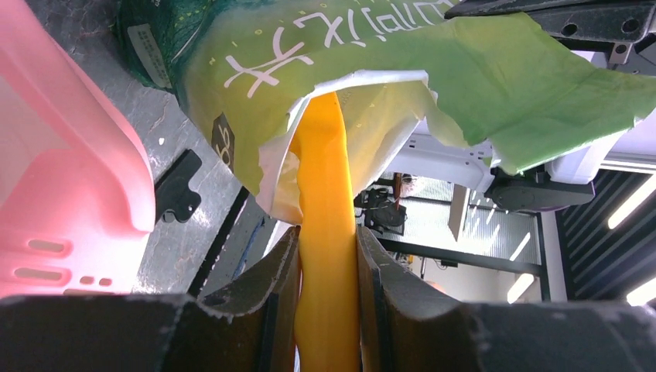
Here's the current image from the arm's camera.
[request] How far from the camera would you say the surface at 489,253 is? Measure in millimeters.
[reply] 4100
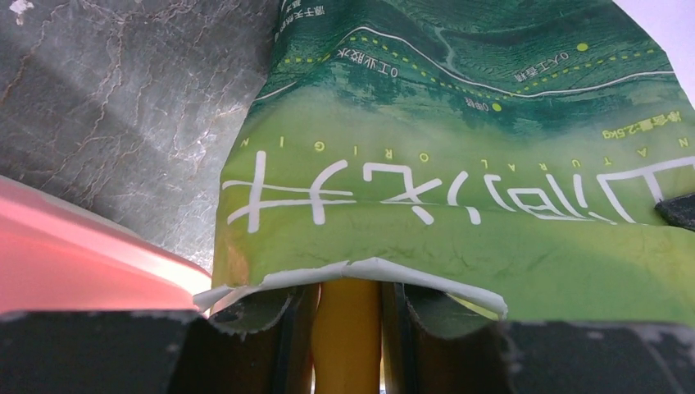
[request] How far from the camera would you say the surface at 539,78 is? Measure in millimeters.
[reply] 174
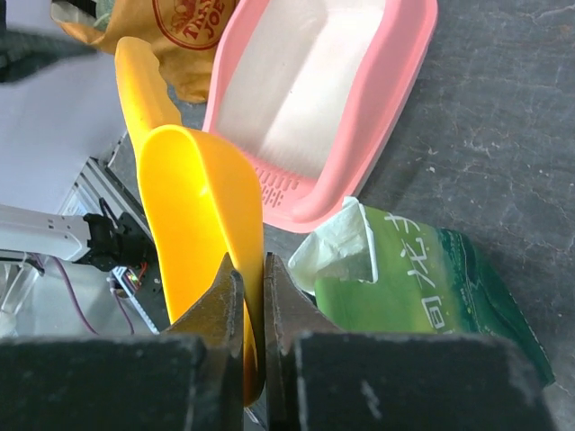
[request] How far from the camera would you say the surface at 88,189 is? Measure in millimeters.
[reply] 879
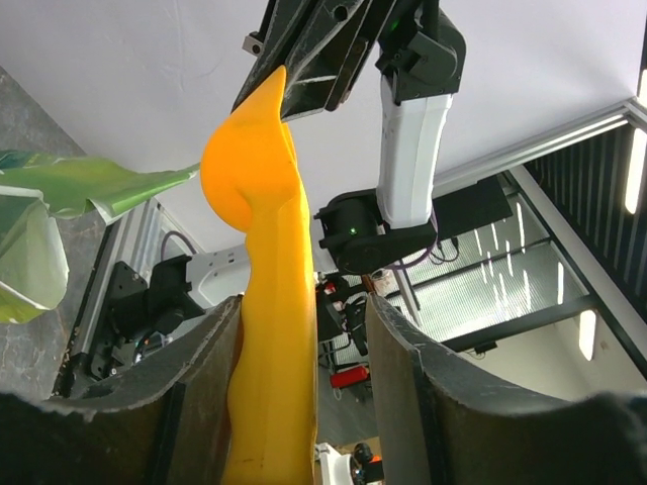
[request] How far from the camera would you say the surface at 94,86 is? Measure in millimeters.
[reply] 679
